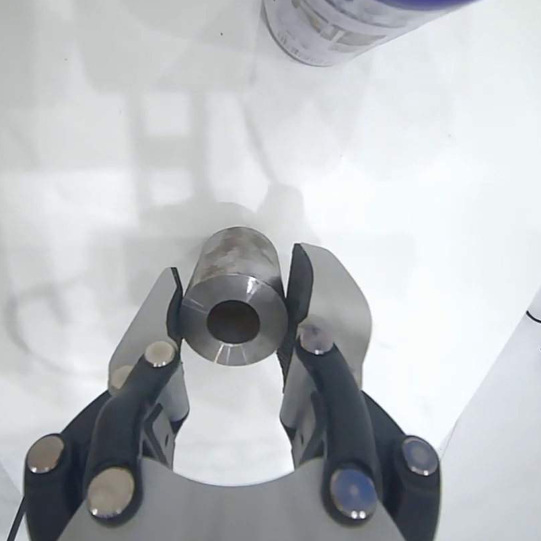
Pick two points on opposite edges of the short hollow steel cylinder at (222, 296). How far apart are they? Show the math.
Real span: about 3.1 cm
Endpoints: (184, 296), (282, 296)
Span in pixels = 282 - 184 = 98 px
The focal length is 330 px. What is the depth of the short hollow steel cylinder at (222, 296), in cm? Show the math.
Depth = focal length * real span / span in pixels = 330 * 3.1 / 98 = 10.4 cm
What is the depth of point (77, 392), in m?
0.20
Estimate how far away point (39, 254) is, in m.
0.16
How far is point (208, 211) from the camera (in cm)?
14.7
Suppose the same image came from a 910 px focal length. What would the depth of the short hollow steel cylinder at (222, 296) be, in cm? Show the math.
Depth = focal length * real span / span in pixels = 910 * 3.1 / 98 = 28.8 cm
